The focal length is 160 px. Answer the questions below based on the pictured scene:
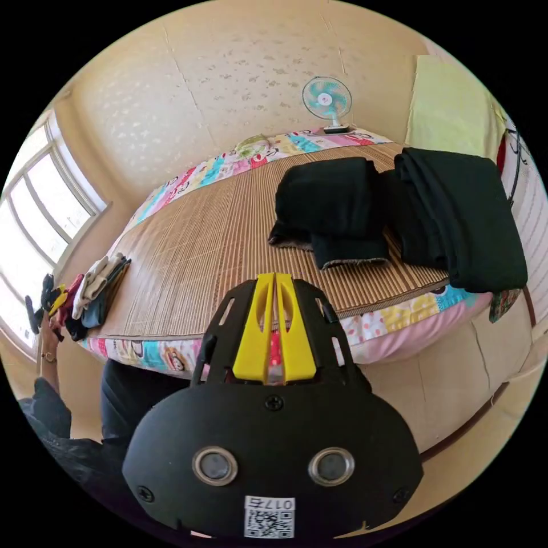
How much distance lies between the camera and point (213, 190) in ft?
2.462

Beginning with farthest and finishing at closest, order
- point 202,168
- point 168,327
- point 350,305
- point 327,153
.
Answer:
point 202,168 → point 327,153 → point 168,327 → point 350,305

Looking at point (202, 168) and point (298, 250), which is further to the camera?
point (202, 168)

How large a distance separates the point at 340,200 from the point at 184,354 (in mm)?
451

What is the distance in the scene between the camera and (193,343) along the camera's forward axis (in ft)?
0.986

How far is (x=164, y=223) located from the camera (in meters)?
0.719

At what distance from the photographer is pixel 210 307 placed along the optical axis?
335mm

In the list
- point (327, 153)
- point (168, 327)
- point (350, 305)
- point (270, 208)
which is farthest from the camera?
point (327, 153)

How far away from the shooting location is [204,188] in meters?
0.832

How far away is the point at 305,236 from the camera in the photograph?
0.345 meters

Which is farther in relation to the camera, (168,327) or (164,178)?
(164,178)

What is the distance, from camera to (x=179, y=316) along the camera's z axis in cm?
34.9

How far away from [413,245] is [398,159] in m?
0.255

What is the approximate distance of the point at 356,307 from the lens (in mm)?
259

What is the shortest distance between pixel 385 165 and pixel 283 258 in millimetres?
659

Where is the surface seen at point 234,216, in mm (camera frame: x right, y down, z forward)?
(-145, -225, 528)

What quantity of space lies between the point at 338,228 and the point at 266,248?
0.179m

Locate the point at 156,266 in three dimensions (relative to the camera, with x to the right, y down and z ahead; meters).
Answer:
(-0.453, -0.053, 0.512)

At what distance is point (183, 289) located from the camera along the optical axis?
39.7cm

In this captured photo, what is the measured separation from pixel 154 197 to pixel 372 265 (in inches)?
73.30

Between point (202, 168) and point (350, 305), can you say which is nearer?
point (350, 305)

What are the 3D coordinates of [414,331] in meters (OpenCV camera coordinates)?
(0.246, 0.090, 0.212)

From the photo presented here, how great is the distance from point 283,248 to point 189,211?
60.2cm
